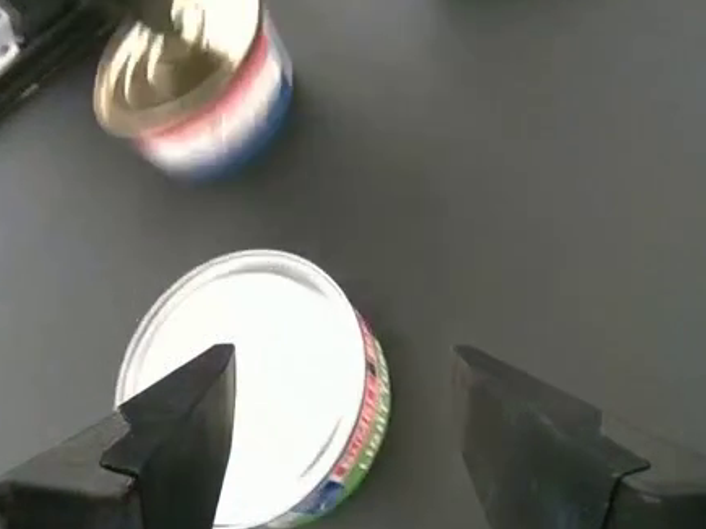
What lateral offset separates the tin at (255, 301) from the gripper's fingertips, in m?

Left by 0.024 m

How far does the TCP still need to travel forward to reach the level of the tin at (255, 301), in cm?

5.6 cm

